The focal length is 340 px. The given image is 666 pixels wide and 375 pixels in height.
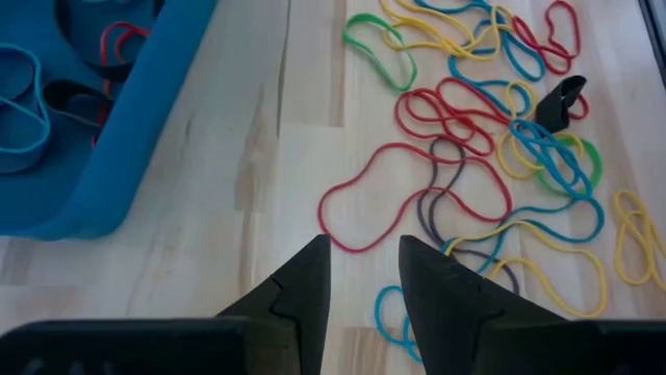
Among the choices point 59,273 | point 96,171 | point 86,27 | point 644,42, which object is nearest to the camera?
point 96,171

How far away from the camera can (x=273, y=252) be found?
7.85 inches

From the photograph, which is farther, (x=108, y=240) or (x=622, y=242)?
(x=622, y=242)

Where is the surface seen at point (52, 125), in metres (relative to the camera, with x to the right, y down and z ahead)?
(-0.158, -0.037, 0.186)

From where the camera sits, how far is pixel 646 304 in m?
0.25

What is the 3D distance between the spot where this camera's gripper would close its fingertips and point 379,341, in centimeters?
11.3

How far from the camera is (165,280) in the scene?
0.18m

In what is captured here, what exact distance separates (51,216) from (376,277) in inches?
7.20

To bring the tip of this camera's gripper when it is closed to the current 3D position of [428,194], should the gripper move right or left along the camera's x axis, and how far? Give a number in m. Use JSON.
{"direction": "right", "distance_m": 0.054}

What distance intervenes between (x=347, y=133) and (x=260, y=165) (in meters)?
0.06

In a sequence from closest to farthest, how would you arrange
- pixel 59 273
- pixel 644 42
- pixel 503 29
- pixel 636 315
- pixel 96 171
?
pixel 96 171, pixel 59 273, pixel 636 315, pixel 503 29, pixel 644 42

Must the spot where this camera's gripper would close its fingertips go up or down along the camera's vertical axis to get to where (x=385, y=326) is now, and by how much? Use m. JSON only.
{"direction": "down", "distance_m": 0.062}

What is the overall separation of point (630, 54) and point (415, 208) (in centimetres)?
29.0

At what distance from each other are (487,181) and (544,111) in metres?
0.08

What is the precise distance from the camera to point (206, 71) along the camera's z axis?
0.22 meters

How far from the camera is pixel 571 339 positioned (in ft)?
0.13

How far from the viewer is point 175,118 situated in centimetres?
20.9

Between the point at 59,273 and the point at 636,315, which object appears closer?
the point at 59,273

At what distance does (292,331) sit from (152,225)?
6.58 inches

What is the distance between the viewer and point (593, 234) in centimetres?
25.1

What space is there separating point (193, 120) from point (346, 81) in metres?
0.11

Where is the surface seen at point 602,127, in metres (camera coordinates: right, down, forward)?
(0.230, -0.055, 0.288)

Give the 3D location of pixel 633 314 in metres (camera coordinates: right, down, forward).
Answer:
(0.215, 0.089, 0.242)

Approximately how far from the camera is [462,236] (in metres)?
0.22

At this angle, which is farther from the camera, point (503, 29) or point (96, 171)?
point (503, 29)

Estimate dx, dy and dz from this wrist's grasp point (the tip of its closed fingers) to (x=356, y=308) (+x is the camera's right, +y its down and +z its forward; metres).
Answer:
(0.002, 0.051, 0.091)

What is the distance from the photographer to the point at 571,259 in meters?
0.24
